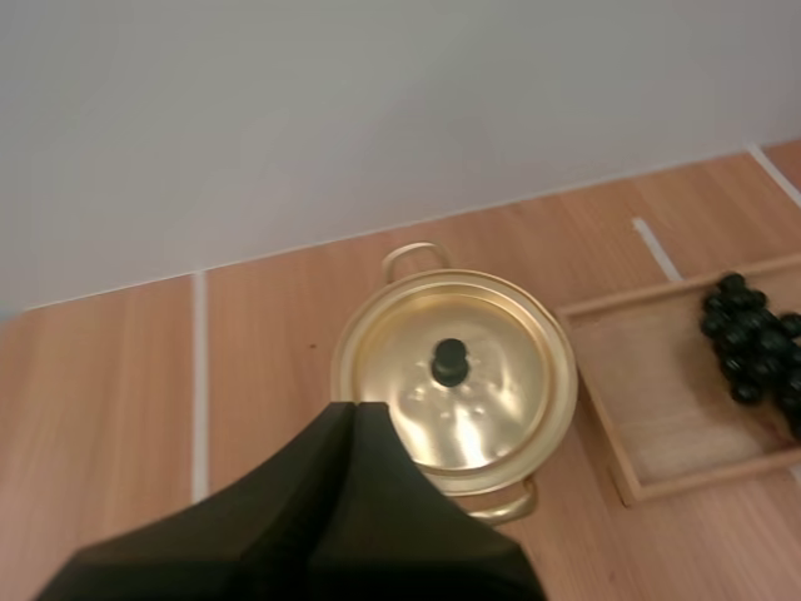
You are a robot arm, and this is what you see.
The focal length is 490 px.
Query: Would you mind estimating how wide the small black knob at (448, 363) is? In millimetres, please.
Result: 23 mm
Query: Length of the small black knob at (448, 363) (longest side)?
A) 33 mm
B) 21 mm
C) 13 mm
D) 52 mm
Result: A
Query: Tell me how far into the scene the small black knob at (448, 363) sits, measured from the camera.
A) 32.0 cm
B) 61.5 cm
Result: A
